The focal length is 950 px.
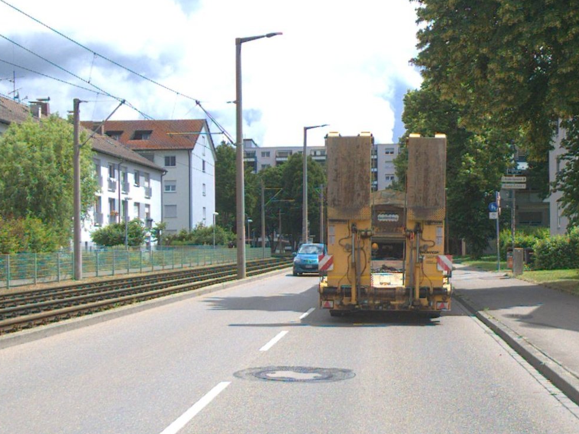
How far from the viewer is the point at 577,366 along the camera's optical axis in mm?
10794

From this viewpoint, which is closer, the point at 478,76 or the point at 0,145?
the point at 478,76

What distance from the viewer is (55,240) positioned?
4352 cm

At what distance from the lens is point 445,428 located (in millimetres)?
7850

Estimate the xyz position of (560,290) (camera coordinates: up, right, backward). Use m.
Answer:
(-1.93, 7.46, -25.74)

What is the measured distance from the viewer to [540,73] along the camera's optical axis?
93.7 feet

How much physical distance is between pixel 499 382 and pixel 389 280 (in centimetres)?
778

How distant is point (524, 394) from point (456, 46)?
16461mm

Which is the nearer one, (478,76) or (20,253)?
(478,76)

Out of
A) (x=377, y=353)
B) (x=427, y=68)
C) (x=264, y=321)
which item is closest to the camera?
(x=377, y=353)

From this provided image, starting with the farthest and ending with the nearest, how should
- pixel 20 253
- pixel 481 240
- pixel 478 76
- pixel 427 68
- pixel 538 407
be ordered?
pixel 481 240 > pixel 20 253 > pixel 478 76 > pixel 427 68 > pixel 538 407

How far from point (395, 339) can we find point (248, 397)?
6.12m

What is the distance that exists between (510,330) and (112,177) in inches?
2639

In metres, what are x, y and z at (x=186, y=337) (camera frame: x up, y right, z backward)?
(-1.82, -1.63, -15.26)

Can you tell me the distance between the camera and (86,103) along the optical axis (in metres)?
41.0

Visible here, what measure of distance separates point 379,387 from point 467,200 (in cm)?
6245

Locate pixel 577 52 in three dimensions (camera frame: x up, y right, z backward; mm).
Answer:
(3842, 7032, -22929)

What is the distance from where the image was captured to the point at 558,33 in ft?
76.5

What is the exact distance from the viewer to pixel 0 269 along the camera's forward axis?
33.0m

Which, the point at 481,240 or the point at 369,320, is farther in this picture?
the point at 481,240

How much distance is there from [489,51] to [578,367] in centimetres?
1478

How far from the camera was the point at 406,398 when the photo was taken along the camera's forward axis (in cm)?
939

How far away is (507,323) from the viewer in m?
16.7
